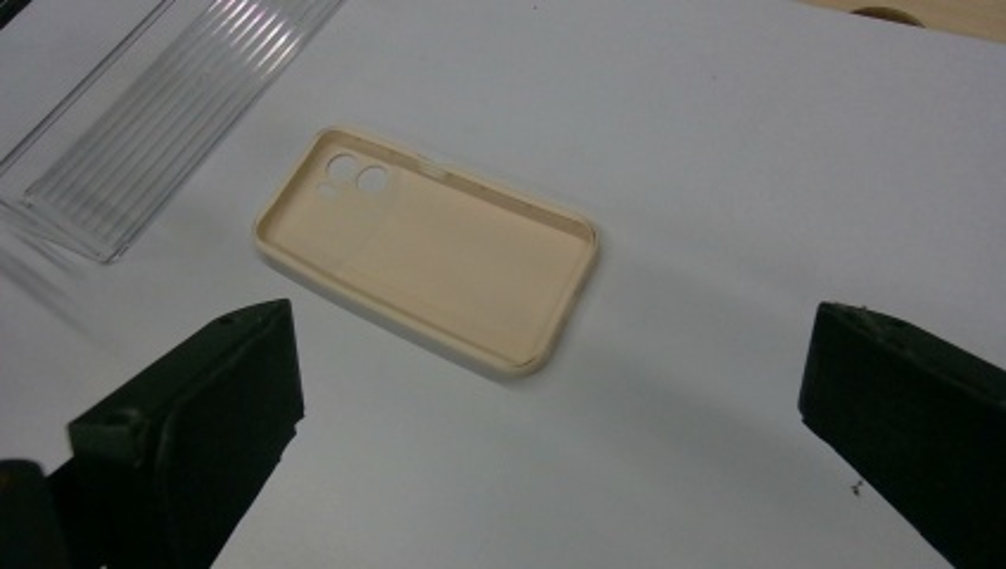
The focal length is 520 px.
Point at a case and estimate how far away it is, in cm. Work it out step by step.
Position in the image: (430, 264)
Edges: (387, 325), (460, 173)
Apparent size = √((460 − 387)² + (325 − 173)²) = 169 px
Real size ≈ 8.5 cm
Distance = focal length × real size / apparent size = 520 × 8.5 / 169 = 26.2 cm
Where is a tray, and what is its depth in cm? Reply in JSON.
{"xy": [167, 107], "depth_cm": 32.4}
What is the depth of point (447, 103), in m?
0.291
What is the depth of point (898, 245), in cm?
22.2
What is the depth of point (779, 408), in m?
0.205
